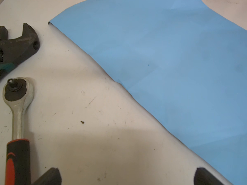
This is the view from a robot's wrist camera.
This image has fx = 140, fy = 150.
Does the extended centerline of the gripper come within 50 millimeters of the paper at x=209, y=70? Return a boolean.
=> False
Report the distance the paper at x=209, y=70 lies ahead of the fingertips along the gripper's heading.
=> 0.142 meters
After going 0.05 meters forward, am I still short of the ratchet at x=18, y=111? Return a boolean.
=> True
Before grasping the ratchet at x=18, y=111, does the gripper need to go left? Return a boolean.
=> True
